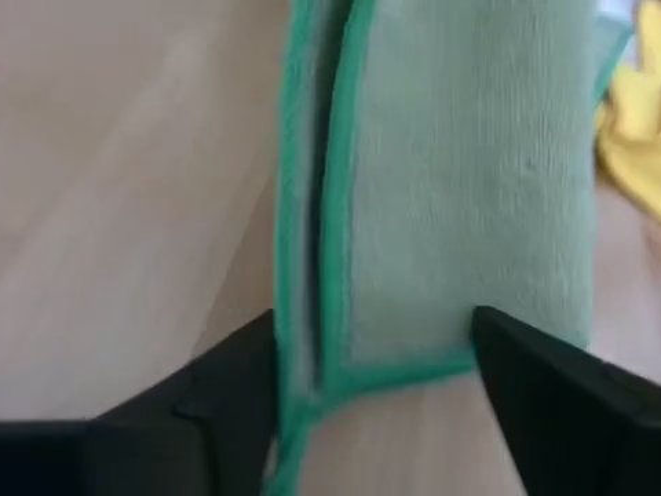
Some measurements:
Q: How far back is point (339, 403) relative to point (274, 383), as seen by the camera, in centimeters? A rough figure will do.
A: I'd say 3 cm.
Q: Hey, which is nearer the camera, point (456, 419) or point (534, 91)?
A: Pretty sure it's point (534, 91).
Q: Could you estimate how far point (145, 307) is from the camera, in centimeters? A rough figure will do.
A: Point (145, 307) sits about 11 cm away.
